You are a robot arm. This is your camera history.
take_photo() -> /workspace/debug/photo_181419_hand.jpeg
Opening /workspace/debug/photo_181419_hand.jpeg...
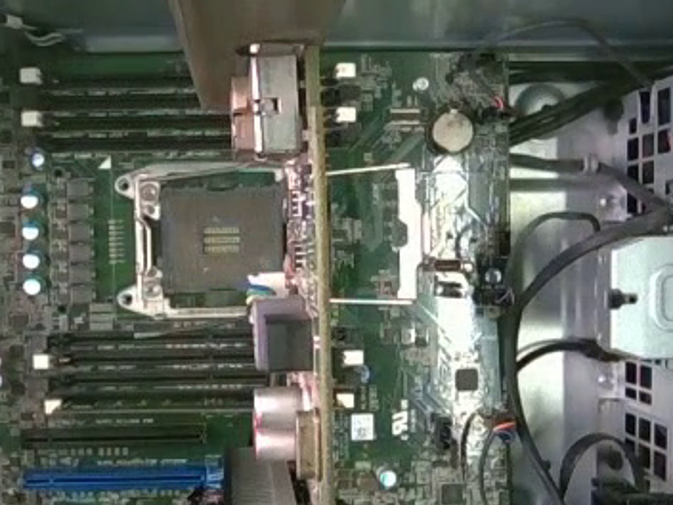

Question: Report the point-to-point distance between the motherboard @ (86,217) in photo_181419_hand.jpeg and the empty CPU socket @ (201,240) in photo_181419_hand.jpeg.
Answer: Approx. 0.06 meters

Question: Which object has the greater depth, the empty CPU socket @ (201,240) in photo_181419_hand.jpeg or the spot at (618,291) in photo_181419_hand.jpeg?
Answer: The empty CPU socket @ (201,240) in photo_181419_hand.jpeg

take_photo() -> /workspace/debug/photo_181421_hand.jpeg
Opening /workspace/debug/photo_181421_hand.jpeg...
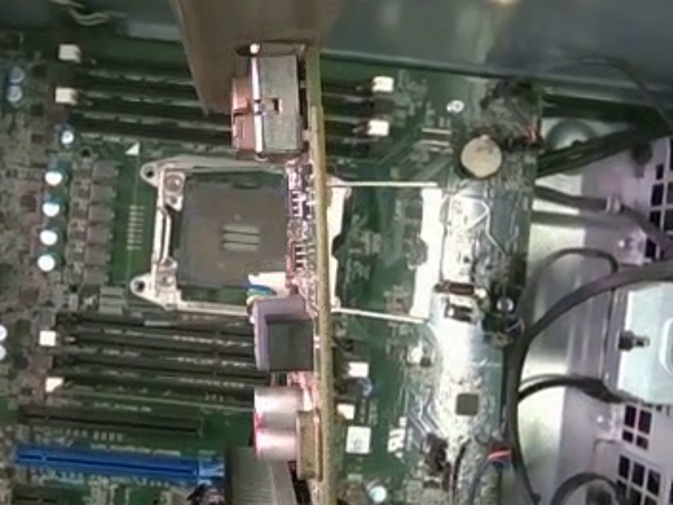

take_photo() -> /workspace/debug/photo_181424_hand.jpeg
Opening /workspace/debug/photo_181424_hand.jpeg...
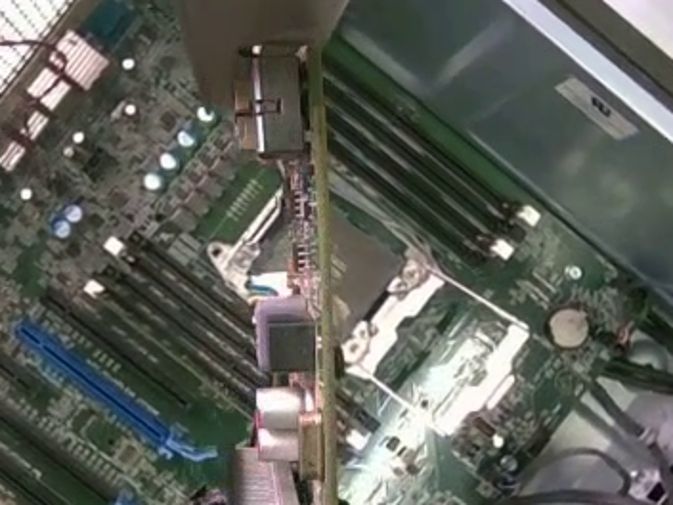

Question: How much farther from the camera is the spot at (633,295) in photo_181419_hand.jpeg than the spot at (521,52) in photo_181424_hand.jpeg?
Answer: 0.05 meters

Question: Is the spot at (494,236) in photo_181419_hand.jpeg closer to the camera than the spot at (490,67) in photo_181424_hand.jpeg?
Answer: No

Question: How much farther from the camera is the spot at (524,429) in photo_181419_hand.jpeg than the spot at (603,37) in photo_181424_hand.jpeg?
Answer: 0.14 meters

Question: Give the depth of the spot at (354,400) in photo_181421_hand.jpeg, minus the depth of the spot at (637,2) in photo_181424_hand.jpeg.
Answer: -0.06 meters

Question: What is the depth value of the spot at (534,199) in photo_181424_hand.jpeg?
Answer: Approx. 0.39 meters

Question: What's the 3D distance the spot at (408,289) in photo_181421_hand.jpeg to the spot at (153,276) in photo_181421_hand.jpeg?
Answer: Approx. 0.13 meters

